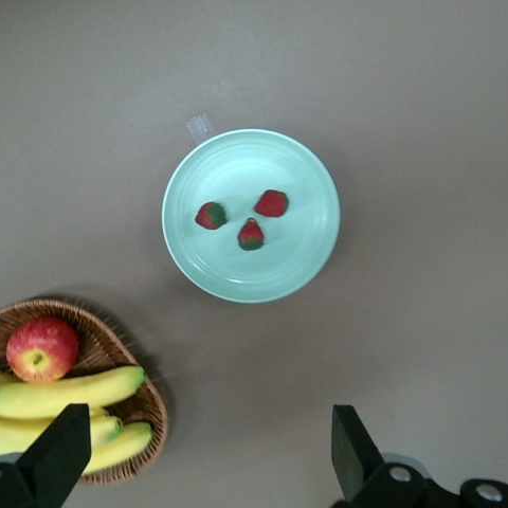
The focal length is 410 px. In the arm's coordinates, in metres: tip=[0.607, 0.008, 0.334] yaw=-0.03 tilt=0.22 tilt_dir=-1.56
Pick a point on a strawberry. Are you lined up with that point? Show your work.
Strawberry: pixel (250, 237)
Going straight down, the gripper lands at: (226, 225)
Offset right in the picture ≈ 0.027 m
Offset up in the picture ≈ -0.007 m
Picture right, in the arm's axes = (cos(yaw), sin(yaw)) = (cos(-0.03), sin(-0.03)) = (1.000, -0.030)
Picture up, in the arm's axes = (-sin(yaw), cos(yaw)) = (0.030, 1.000)
Move = offset right × picture right + offset up × picture up = 0.027 × (1.000, -0.030) + (-0.007) × (0.030, 1.000) = (0.027, -0.008) m
Goal = tip + move = (0.607, 0.008) + (0.027, -0.008) = (0.634, 0.000) m
Distance to move = √(0.027² + (-0.008)²) = 0.028 m
Lined up (within 0.02 m)? 0.028 ≥ 0.02, so no
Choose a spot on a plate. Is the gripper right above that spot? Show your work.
Plate: pixel (238, 164)
Going straight down, the gripper lands at: (226, 225)
Offset right in the picture ≈ 0.016 m
Offset up in the picture ≈ 0.071 m
Picture right, in the arm's axes = (cos(yaw), sin(yaw)) = (cos(-0.03), sin(-0.03)) = (1.000, -0.030)
Picture up, in the arm's axes = (-sin(yaw), cos(yaw)) = (0.030, 1.000)
Move = offset right × picture right + offset up × picture up = 0.016 × (1.000, -0.030) + 0.071 × (0.030, 1.000) = (0.018, 0.071) m
Goal = tip + move = (0.607, 0.008) + (0.018, 0.071) = (0.625, 0.079) m
Distance to move = √(0.018² + 0.071²) = 0.073 m
Lined up (within 0.02 m)? 0.073 ≥ 0.02, so no
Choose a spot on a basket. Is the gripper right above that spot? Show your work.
Basket: pixel (104, 351)
Going straight down, the gripper lands at: (226, 225)
Offset right in the picture ≈ -0.157 m
Offset up in the picture ≈ -0.156 m
Picture right, in the arm's axes = (cos(yaw), sin(yaw)) = (cos(-0.03), sin(-0.03)) = (1.000, -0.030)
Picture up, in the arm's axes = (-sin(yaw), cos(yaw)) = (0.030, 1.000)
Move = offset right × picture right + offset up × picture up = -0.157 × (1.000, -0.030) + (-0.156) × (0.030, 1.000) = (-0.162, -0.151) m
Goal = tip + move = (0.607, 0.008) + (-0.162, -0.151) = (0.445, -0.143) m
Distance to move = √((-0.162)² + (-0.151)²) = 0.221 m
Lined up (within 0.02 m)? 0.221 ≥ 0.02, so no
